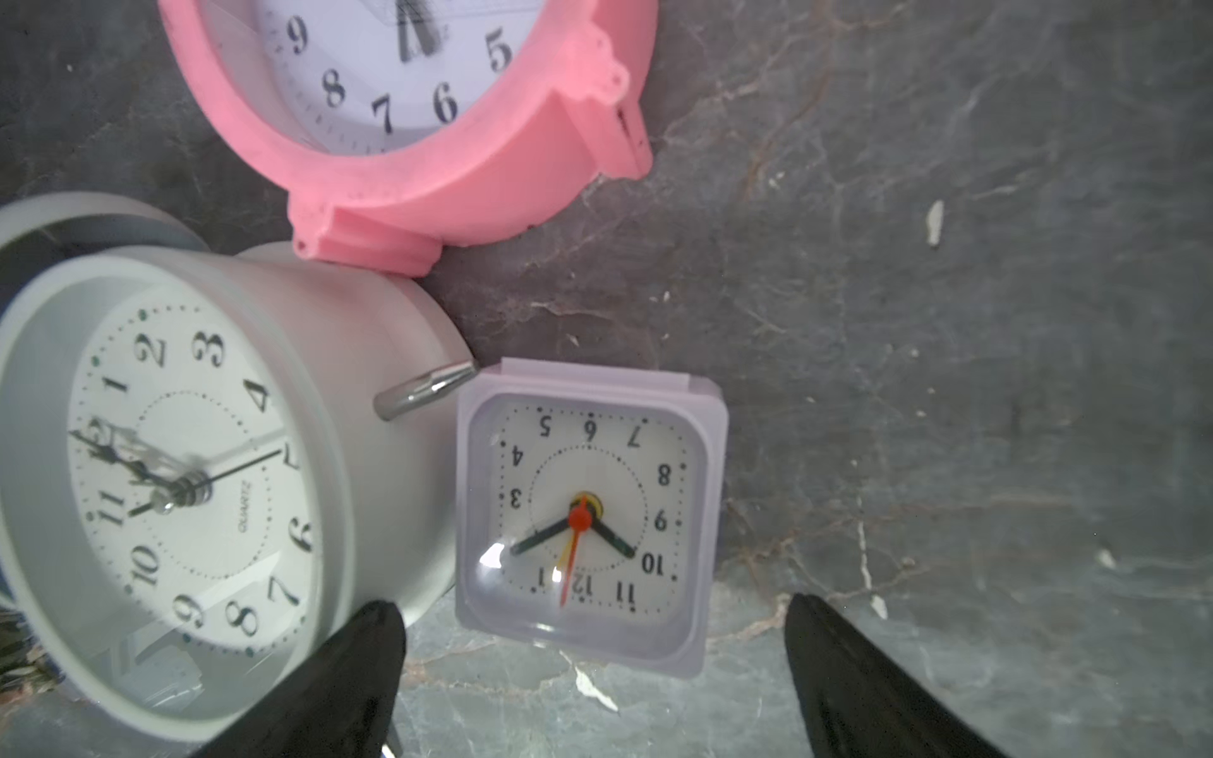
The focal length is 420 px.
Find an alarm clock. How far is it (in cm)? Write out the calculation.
Pixel: (465, 77)
Opposite edges: (223, 138), (647, 138)
Apparent size = 647 − 223 = 424 px
Physical size ≈ 9.1 cm
Depth = focal length × physical size ÷ apparent size = 420 × 9.1 ÷ 424 = 9.0 cm
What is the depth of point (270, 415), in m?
0.093
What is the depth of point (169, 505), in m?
0.103
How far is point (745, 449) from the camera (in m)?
0.113
